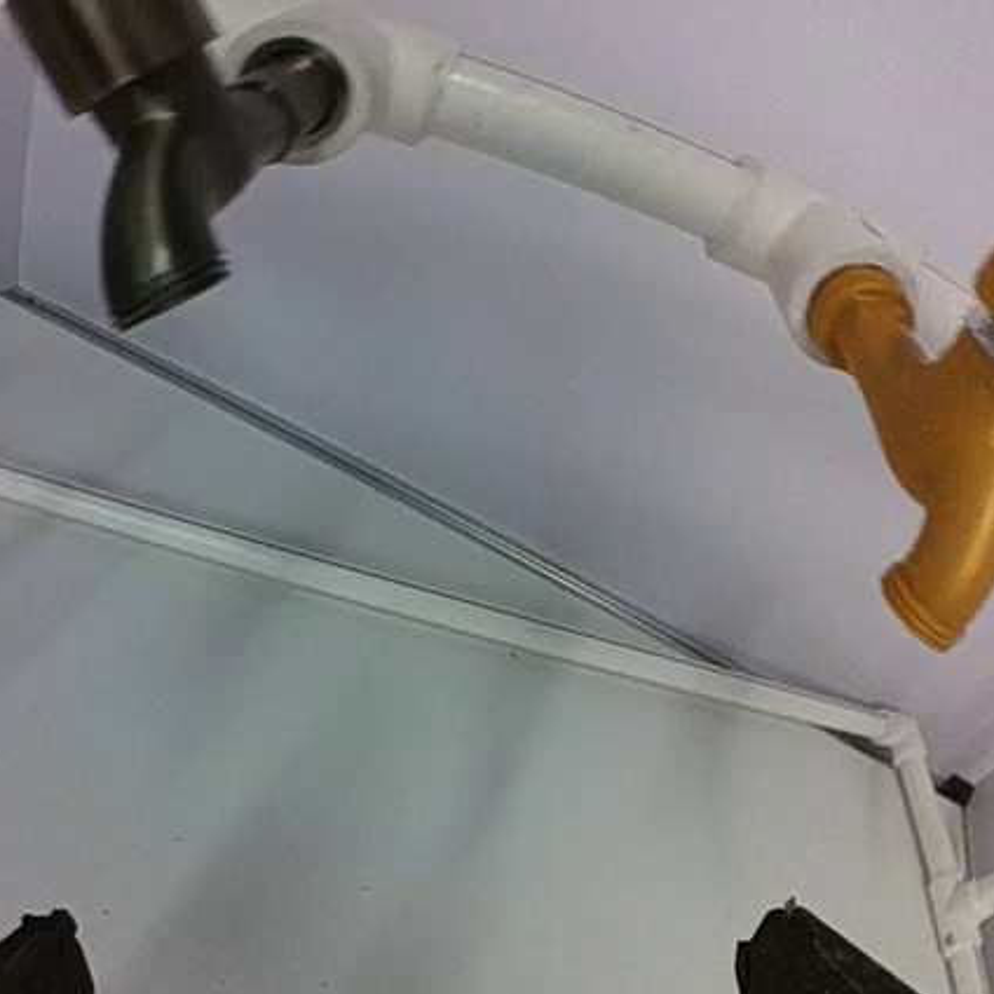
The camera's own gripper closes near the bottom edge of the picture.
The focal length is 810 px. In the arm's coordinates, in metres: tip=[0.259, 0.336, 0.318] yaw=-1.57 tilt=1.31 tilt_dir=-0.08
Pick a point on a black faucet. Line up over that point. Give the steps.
Black faucet: pixel (162, 141)
Where the gripper would land: below the picture
Gap right in the picture: about -0.060 m
Gap up in the picture: about 0.089 m
Picture right, in the arm's axes = (cos(yaw), sin(yaw)) = (cos(-1.57), sin(-1.57)) = (0.001, -1.000)
Picture up, in the arm's axes = (-sin(yaw), cos(yaw)) = (1.000, 0.001)
Move = gap right * picture right + gap up * picture up = -0.060 * (0.001, -1.000) + 0.089 * (1.000, 0.001) = (0.089, 0.060) m
New position = tip + move = (0.259, 0.336) + (0.089, 0.060) = (0.348, 0.396) m
Distance to move = sqrt(0.089^2 + 0.060^2) = 0.107 m
Lined up to begin with (within 0.02 m)? 0.107 >= 0.02, so no
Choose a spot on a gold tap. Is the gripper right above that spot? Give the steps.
Gold tap: pixel (960, 446)
Where the gripper would land: below the picture
Gap right in the picture: about 0.089 m
Gap up in the picture: about 0.075 m
Picture right, in the arm's axes = (cos(yaw), sin(yaw)) = (cos(-1.57), sin(-1.57)) = (0.001, -1.000)
Picture up, in the arm's axes = (-sin(yaw), cos(yaw)) = (1.000, 0.001)
Move = gap right * picture right + gap up * picture up = 0.089 * (0.001, -1.000) + 0.075 * (1.000, 0.001) = (0.075, -0.089) m
New position = tip + move = (0.259, 0.336) + (0.075, -0.089) = (0.334, 0.247) m
Distance to move = sqrt(0.075^2 + (-0.089)^2) = 0.116 m
Lined up (within 0.02 m)? 0.116 >= 0.02, so no
